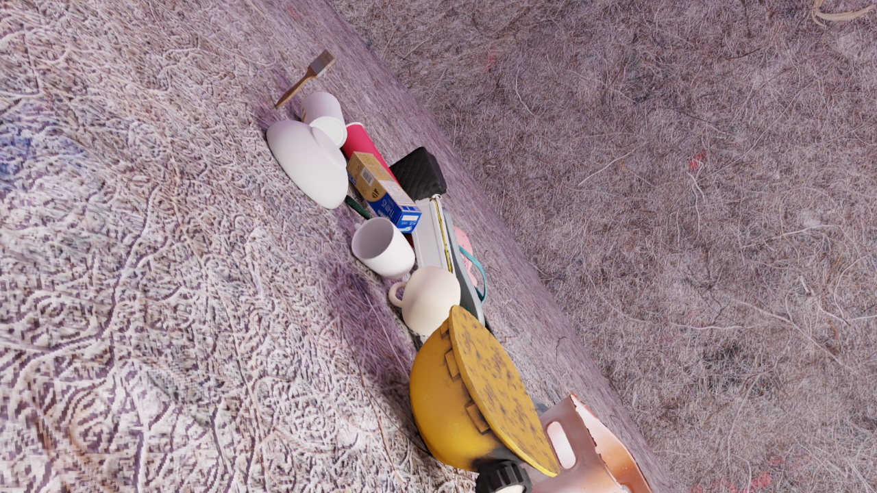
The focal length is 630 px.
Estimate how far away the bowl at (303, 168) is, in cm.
107.7
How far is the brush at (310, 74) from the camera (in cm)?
117.6
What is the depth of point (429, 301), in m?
0.999
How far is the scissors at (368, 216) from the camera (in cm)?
119.1
